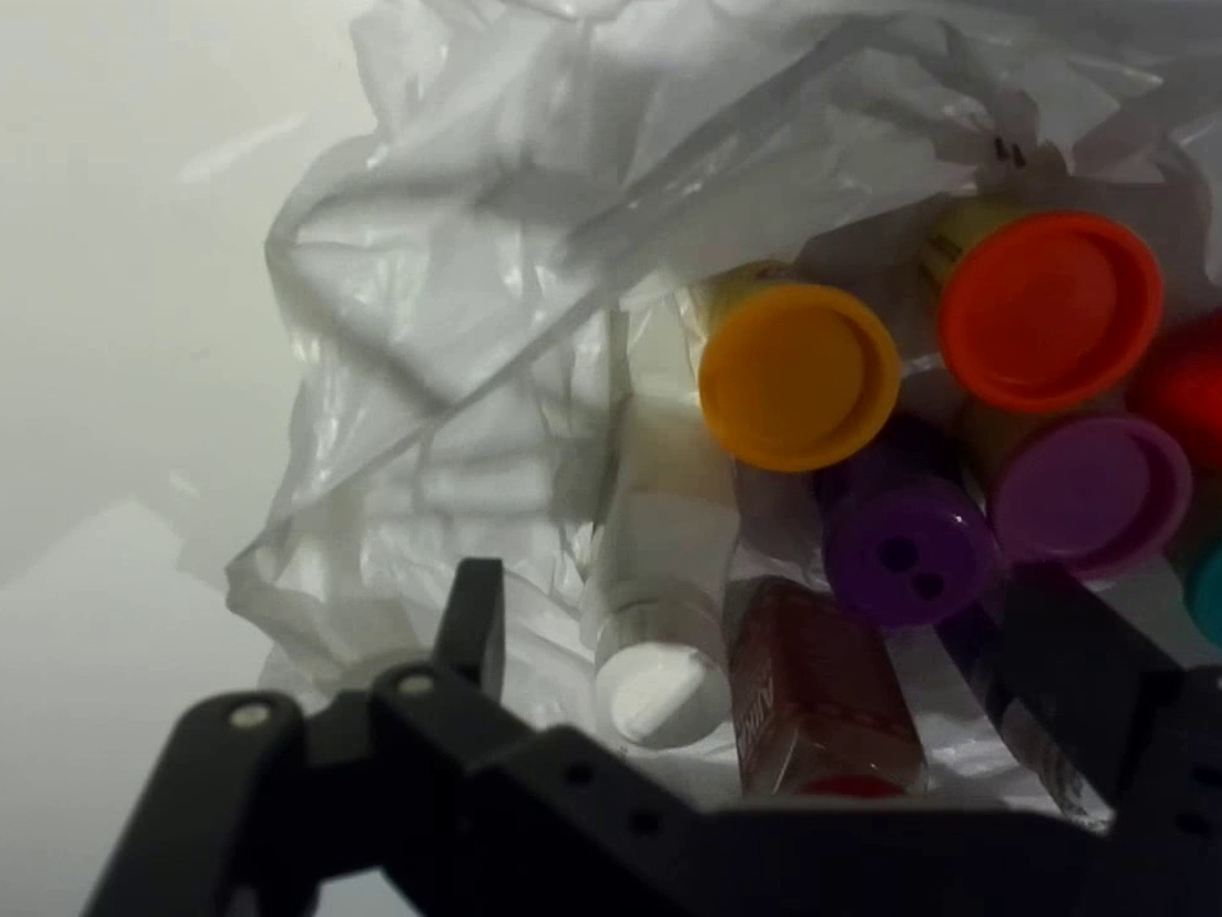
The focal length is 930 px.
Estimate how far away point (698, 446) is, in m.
0.277
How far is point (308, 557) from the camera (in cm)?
25.3
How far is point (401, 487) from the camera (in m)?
0.268
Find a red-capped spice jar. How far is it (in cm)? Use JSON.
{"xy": [828, 740], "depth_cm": 26.6}
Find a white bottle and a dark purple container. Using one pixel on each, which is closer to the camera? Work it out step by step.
White bottle: pixel (653, 594), depth ≈ 22.7 cm
Dark purple container: pixel (908, 545), depth ≈ 26.0 cm
Compare the depths: 22.7 < 26.0
Answer: white bottle
